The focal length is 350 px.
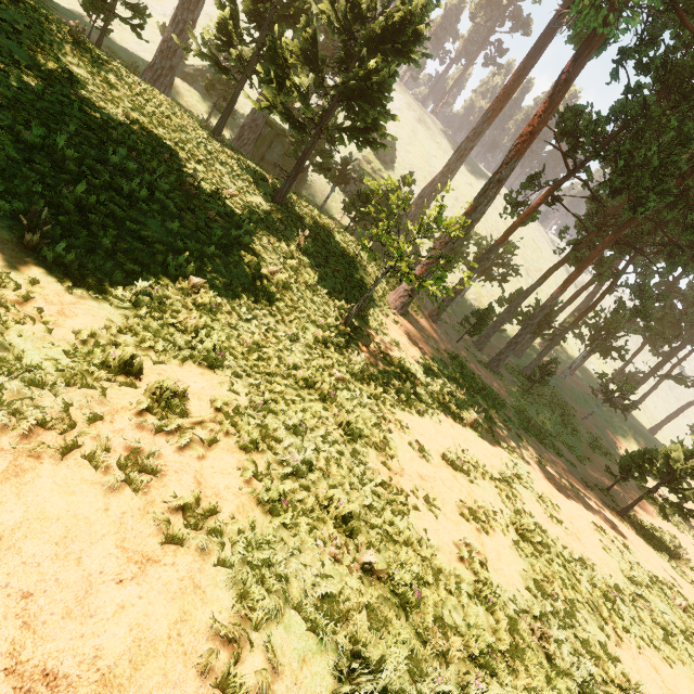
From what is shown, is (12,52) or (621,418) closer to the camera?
(12,52)

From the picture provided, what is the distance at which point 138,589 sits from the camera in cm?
317

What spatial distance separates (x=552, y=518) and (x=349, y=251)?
587 inches

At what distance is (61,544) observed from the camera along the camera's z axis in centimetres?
310

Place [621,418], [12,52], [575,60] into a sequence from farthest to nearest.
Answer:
1. [621,418]
2. [575,60]
3. [12,52]

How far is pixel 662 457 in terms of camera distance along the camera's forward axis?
1686cm

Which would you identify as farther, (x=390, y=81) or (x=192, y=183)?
(x=390, y=81)

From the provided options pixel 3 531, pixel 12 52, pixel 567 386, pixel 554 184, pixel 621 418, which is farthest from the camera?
pixel 621 418

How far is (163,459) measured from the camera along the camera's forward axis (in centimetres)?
444

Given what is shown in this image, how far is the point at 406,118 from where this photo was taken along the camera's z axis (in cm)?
6819

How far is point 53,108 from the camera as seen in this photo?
9633mm

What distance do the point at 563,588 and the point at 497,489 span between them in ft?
9.14

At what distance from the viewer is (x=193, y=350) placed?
6.62 metres

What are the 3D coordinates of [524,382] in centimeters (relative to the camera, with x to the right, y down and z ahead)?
(1589, 316, 3109)

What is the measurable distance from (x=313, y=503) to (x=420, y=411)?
6875 millimetres

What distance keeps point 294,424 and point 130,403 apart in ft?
9.27

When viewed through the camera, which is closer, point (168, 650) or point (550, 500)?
point (168, 650)

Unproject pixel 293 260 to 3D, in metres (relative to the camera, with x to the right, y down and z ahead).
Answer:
(-1.97, -3.16, 12.73)

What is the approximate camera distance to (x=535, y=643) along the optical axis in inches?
223

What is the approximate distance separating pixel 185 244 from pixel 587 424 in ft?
123

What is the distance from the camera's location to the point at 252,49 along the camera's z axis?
16672 mm

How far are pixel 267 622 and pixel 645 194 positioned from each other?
24.3 m

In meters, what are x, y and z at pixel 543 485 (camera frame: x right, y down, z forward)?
(7.19, 5.05, 12.67)
